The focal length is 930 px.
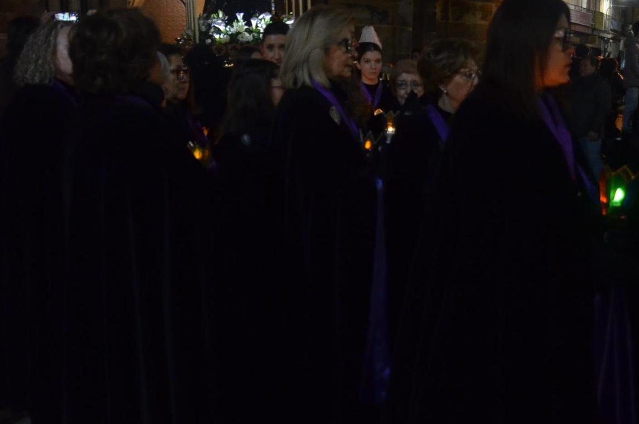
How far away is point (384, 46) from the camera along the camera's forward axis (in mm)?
15649

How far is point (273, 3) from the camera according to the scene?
1115 cm

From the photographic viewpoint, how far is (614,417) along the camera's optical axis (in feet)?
11.0

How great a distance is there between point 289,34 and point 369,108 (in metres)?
0.55

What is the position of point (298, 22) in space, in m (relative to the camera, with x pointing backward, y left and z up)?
(-4.34, 0.09, 0.88)

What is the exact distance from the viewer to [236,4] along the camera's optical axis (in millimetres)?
10595

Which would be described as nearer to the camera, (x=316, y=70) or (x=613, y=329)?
(x=613, y=329)

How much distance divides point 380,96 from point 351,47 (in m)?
2.78

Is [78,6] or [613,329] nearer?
[613,329]

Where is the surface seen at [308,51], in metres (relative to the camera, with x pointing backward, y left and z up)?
(-4.25, 0.05, 0.73)

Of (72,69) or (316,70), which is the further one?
(316,70)

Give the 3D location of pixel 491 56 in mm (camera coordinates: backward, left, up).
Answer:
(-2983, -559, 504)

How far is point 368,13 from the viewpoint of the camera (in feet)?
49.8

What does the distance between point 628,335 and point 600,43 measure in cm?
5764

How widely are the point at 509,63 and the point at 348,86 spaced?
60.7 inches

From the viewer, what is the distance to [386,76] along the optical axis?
918cm

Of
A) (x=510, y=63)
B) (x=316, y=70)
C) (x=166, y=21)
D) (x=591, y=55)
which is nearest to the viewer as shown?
(x=510, y=63)

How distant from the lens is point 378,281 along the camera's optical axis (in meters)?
4.47

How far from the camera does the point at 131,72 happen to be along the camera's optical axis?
3.25m

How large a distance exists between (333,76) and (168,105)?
90cm

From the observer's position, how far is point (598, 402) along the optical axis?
333 cm

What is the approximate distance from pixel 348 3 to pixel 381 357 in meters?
11.8

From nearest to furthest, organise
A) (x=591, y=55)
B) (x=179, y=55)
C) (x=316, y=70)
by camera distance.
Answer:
(x=316, y=70) → (x=179, y=55) → (x=591, y=55)
